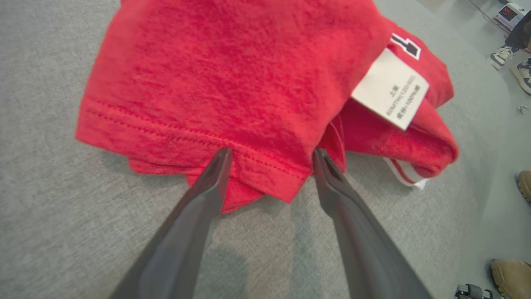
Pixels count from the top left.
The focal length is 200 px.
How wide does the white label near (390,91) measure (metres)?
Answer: 0.028
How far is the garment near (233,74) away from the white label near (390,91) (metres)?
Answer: 0.073
